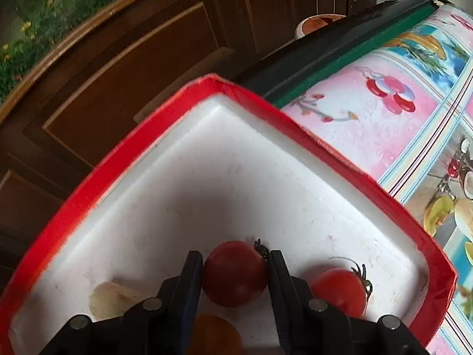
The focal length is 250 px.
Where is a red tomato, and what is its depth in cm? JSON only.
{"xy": [233, 277], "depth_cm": 10.6}
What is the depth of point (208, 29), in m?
0.73
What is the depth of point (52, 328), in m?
0.13
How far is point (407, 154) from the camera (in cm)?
13.7
